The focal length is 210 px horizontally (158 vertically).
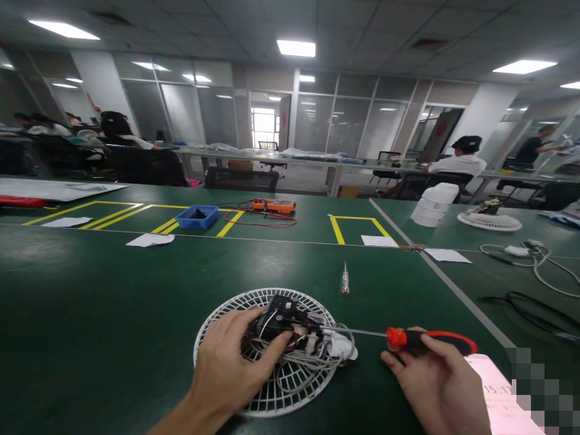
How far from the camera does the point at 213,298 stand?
0.408m

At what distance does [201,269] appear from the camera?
1.621ft

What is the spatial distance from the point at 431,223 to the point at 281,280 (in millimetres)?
693

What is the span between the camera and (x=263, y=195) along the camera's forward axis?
126.4cm

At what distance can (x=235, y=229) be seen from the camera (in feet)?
2.345

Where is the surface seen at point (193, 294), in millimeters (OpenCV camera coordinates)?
(-197, 211, 424)

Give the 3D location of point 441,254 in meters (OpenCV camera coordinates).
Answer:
(0.466, 0.153, 0.598)

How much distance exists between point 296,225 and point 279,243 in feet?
0.592

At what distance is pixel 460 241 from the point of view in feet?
2.325

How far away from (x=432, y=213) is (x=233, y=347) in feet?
2.839

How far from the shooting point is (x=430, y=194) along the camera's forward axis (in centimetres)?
78.9

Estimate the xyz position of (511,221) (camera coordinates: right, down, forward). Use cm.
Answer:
(91.8, 2.3, 80.0)

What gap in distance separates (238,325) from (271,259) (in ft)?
1.005

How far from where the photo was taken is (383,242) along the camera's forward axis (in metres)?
0.650

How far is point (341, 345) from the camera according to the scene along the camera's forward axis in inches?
9.66

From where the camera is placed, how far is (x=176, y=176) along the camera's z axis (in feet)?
6.290
